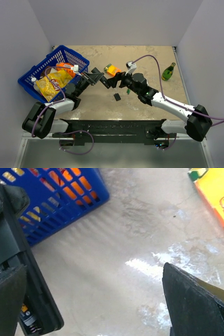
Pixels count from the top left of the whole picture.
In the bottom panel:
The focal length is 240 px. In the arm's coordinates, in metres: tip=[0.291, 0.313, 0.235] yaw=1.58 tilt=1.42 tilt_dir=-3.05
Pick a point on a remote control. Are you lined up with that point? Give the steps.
Remote control: at (33, 294)
Where the gripper would land if lowered straight down: (174, 325)
Offset right in the picture ≈ -0.040 m
Offset up in the picture ≈ -0.013 m, after correcting for the viewing angle (in raw pixels, the point is above the landing spot)
Picture right, in the arm's axes = (cos(yaw), sin(yaw)) = (cos(1.58), sin(1.58)) = (-0.009, 1.000)
Picture up, in the arm's axes = (-sin(yaw), cos(yaw)) = (-1.000, -0.009)
Move = offset right * picture right + offset up * picture up = -0.040 * (-0.009, 1.000) + (-0.013) * (-1.000, -0.009) = (0.013, -0.040) m
Target = tip + move = (0.291, 0.313) + (0.013, -0.040) = (0.304, 0.273) m
Length of the move = sqrt(0.013^2 + (-0.040)^2) = 0.042 m
Lined up (within 0.02 m)? 0.042 >= 0.02, so no
